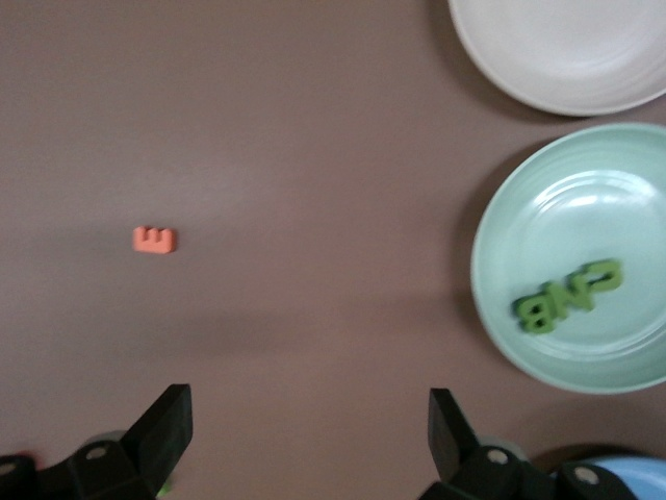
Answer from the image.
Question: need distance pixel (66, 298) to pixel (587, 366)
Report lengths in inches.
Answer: about 17.6 inches

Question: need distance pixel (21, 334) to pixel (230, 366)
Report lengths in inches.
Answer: about 7.8 inches

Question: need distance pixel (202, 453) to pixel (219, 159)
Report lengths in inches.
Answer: about 10.5 inches

